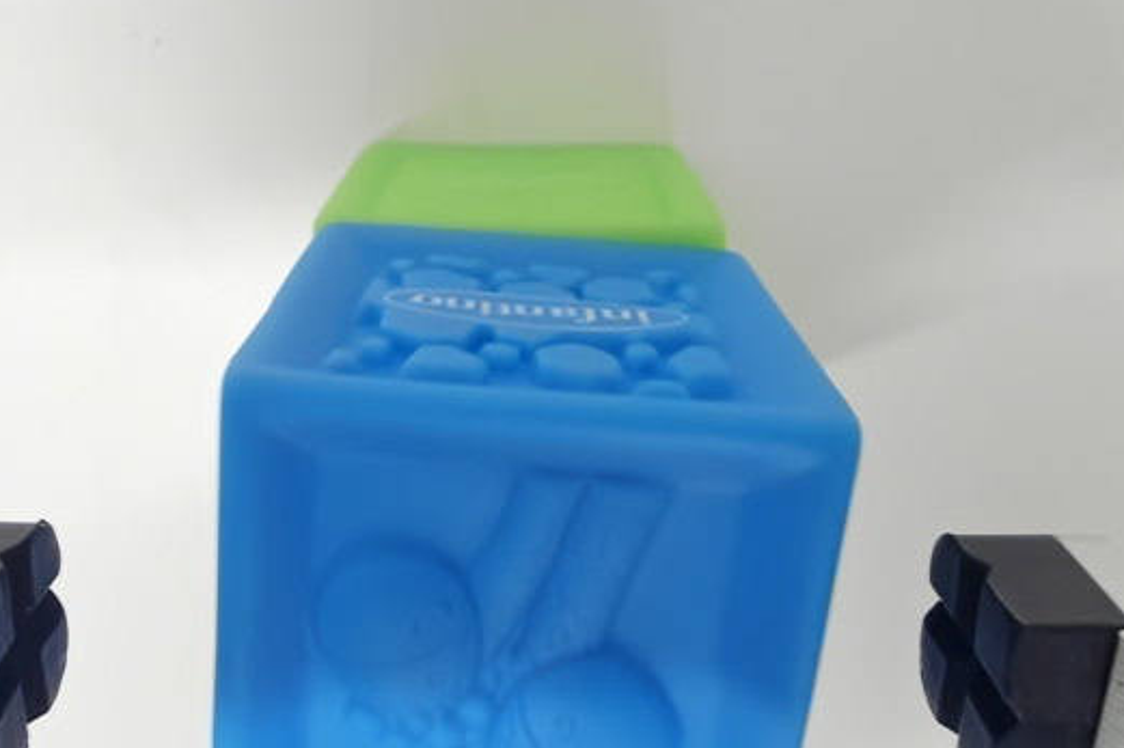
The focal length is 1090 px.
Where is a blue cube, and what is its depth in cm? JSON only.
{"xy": [536, 471], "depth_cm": 9.5}
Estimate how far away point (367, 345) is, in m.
0.102
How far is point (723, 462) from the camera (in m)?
0.093
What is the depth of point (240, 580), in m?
0.097
